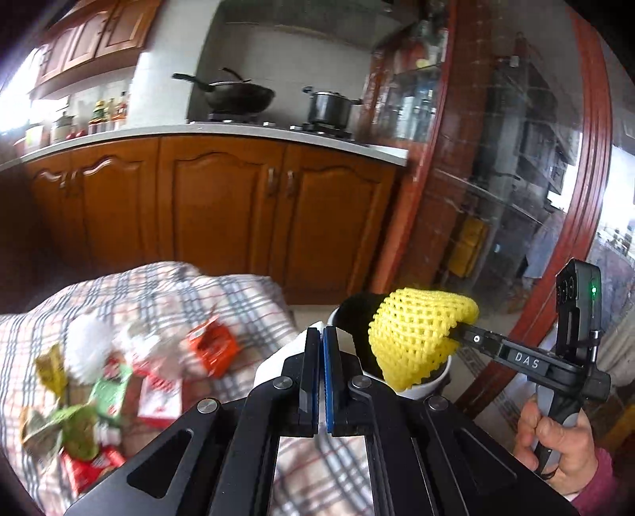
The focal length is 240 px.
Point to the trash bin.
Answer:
(435,384)

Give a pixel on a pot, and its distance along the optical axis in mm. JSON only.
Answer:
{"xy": [330, 109], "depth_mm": 919}

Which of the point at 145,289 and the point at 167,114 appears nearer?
the point at 145,289

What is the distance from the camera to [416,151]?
0.88 metres

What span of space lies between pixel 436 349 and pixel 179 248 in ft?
3.00

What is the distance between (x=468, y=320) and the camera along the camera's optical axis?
19.0cm

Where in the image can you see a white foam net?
(85,349)

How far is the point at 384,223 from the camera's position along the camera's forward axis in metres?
1.07

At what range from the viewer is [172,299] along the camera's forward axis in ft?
1.14

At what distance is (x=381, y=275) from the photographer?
110.9cm

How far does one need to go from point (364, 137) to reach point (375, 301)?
1.19 metres

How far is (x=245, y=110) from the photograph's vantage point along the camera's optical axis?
2.723 feet

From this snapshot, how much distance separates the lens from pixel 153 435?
16.4cm

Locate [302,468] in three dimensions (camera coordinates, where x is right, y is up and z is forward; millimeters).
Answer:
(-19, -189, 179)

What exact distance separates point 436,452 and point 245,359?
28.2cm

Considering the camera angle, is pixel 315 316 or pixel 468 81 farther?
pixel 315 316

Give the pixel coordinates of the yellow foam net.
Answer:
[421, 337]

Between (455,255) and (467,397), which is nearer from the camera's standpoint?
(467,397)

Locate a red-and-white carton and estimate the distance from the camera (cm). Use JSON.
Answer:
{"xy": [159, 401], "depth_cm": 17.9}

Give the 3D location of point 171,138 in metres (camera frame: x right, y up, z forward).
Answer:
(-0.503, 0.438, 0.625)

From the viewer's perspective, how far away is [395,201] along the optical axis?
101.7 centimetres

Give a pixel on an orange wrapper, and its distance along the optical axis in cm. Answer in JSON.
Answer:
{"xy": [214, 349], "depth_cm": 26.6}

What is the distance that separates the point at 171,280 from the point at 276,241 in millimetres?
527
